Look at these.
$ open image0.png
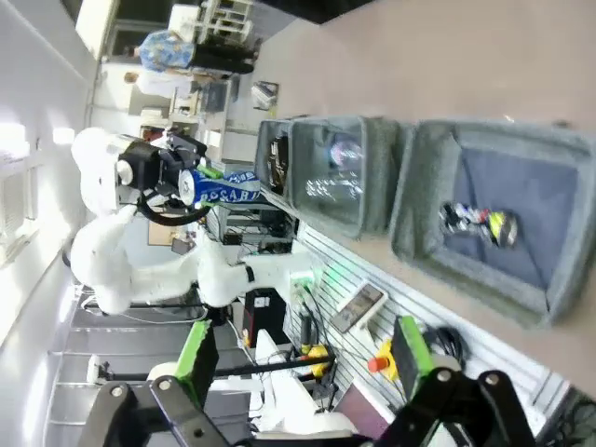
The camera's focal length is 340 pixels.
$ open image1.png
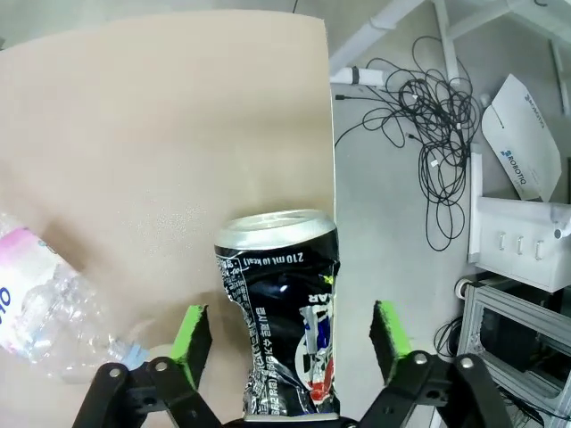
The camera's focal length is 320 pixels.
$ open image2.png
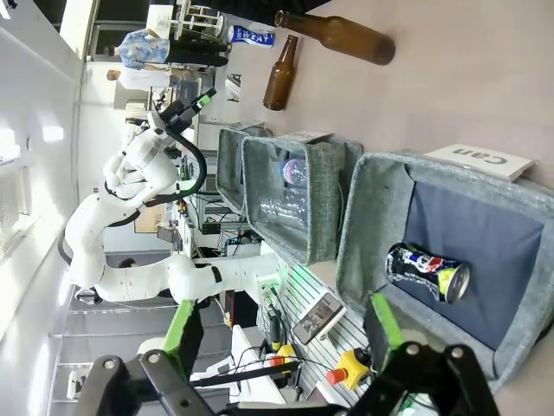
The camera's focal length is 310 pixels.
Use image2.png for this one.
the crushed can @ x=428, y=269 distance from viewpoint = 0.34 meters
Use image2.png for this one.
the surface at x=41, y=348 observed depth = 2.79 meters
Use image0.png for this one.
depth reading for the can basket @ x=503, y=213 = 0.37 meters
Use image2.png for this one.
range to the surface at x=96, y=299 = 2.19 meters
